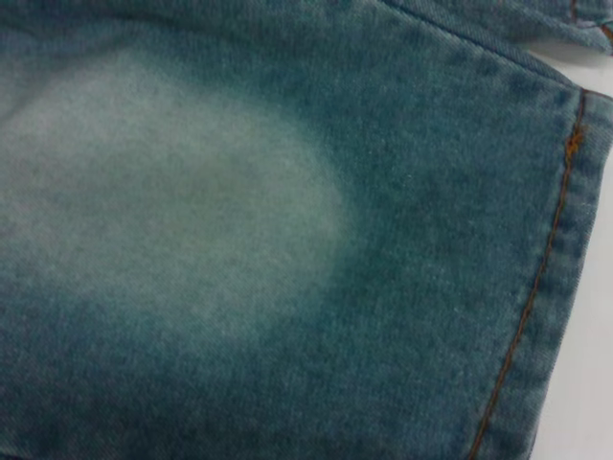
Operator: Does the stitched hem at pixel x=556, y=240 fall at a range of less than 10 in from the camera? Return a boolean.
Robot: True
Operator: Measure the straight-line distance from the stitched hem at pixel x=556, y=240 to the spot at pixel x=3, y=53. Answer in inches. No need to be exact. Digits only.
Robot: 9
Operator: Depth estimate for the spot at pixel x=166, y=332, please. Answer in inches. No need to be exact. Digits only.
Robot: 8
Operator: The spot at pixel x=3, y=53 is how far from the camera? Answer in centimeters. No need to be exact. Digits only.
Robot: 23
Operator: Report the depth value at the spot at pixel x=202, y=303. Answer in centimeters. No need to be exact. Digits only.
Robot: 20
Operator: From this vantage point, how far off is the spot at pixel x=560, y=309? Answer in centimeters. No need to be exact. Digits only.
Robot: 21
